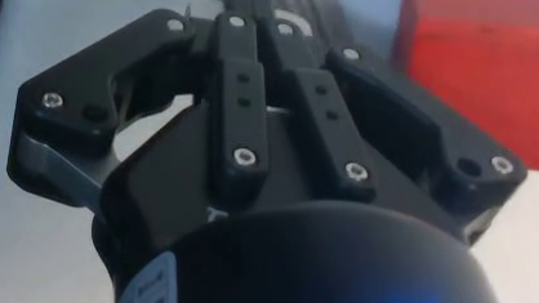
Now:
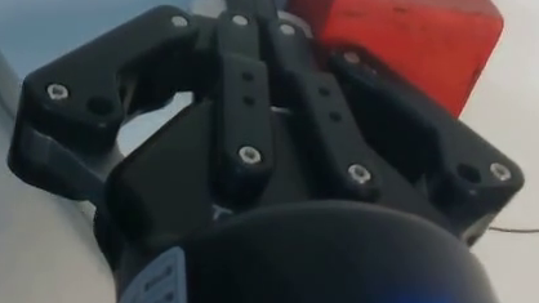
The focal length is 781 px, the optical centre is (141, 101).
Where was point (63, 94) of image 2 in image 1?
moved
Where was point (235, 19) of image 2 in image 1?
moved
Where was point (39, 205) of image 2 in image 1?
hidden
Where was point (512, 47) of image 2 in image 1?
out of view
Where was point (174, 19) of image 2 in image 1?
moved
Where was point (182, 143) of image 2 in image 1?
moved
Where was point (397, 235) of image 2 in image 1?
on the gripper
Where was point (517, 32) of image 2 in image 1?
out of view
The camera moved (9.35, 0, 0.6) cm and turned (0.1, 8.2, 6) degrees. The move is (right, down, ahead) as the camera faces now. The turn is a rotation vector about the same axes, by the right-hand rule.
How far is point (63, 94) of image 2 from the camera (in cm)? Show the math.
Same point in image 1: it moved, so can't triangulate
Depth by eye ≈ 16.1 cm
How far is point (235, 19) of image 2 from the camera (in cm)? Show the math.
Same point in image 1: it moved, so can't triangulate
Depth by eye ≈ 20.0 cm
